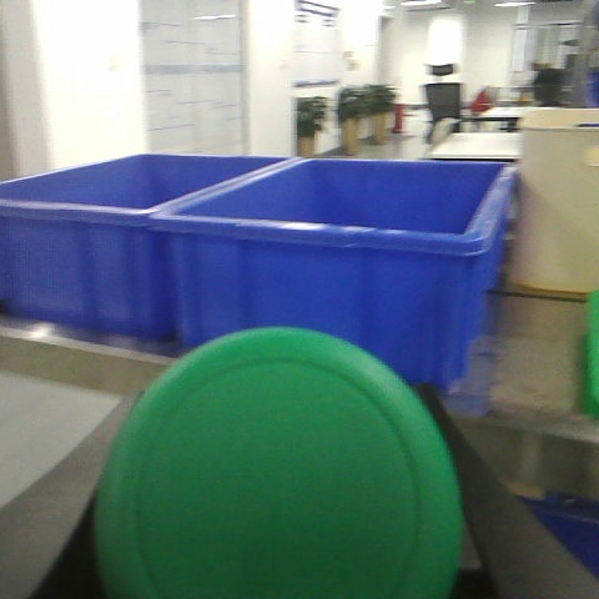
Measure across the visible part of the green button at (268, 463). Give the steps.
Actual size ≈ 4.8 cm
Opposite edges: (106, 463), (452, 463)
Size in pixels = 452 - 106 = 346 px
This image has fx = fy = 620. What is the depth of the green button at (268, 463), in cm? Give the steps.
Depth = focal length * actual size / size in pixels = 620 * 4.8 / 346 = 8.6 cm
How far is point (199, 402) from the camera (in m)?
0.088
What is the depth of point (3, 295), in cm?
82.2
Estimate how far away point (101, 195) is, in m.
1.054
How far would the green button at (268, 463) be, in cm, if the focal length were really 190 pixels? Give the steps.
Depth = focal length * actual size / size in pixels = 190 * 4.8 / 346 = 2.6 cm
